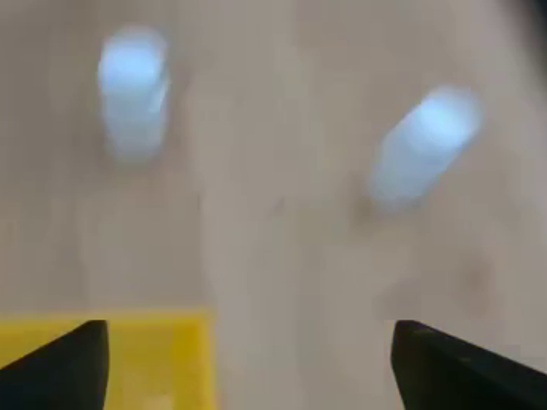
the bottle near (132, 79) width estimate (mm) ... 41
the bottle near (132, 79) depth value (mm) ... 286
